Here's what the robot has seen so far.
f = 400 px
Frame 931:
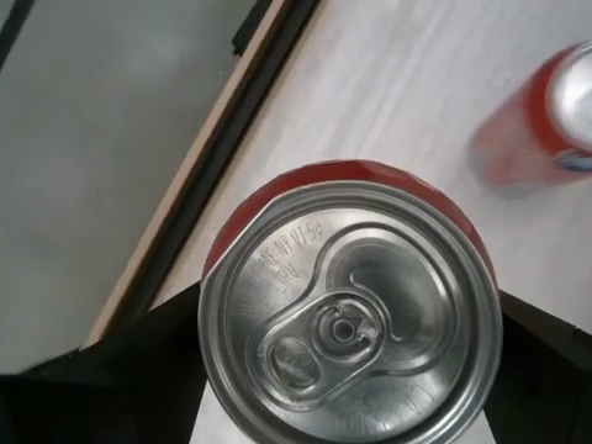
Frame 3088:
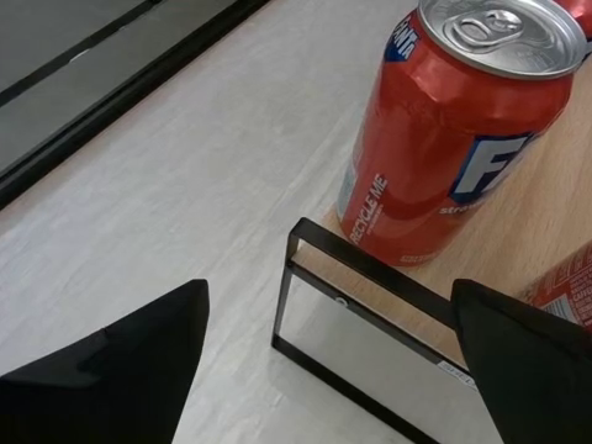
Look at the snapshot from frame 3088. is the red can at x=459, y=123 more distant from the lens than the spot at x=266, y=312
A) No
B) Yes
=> A
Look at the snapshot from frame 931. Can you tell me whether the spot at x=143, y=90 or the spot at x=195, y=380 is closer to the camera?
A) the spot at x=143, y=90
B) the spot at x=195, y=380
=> B
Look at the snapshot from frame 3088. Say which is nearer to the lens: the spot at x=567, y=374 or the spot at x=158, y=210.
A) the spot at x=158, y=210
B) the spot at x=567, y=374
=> B
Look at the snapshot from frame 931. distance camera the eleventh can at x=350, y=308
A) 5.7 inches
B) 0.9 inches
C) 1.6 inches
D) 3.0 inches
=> D
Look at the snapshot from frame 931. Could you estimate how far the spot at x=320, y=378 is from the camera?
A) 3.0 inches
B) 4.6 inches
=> A
